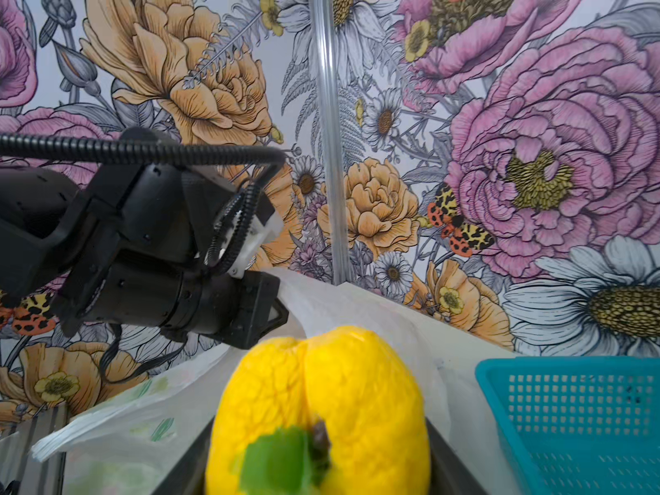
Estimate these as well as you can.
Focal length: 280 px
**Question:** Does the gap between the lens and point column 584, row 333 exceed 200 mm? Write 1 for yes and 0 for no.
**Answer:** 1

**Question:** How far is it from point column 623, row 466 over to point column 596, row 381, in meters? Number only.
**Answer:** 0.09

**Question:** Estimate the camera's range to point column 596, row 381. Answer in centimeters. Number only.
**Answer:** 36

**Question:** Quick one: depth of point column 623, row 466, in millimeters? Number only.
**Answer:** 342

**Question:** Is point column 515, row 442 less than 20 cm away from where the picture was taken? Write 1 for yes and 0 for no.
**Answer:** 0

